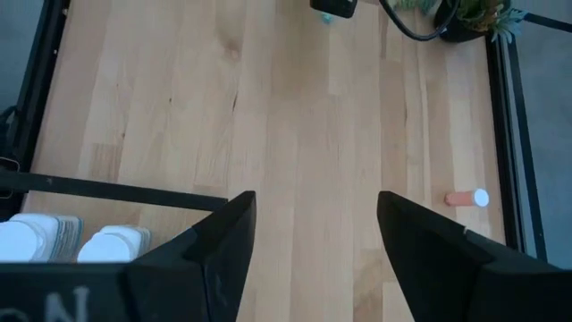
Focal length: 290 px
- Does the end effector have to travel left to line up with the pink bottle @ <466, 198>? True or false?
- false
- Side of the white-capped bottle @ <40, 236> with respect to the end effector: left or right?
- left
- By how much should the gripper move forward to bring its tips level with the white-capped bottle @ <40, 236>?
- 10.0 centimeters
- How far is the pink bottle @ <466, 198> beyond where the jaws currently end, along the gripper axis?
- 29.9 centimeters
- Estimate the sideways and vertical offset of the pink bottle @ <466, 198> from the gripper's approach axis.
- 26.9 centimeters to the right and 15.6 centimeters down
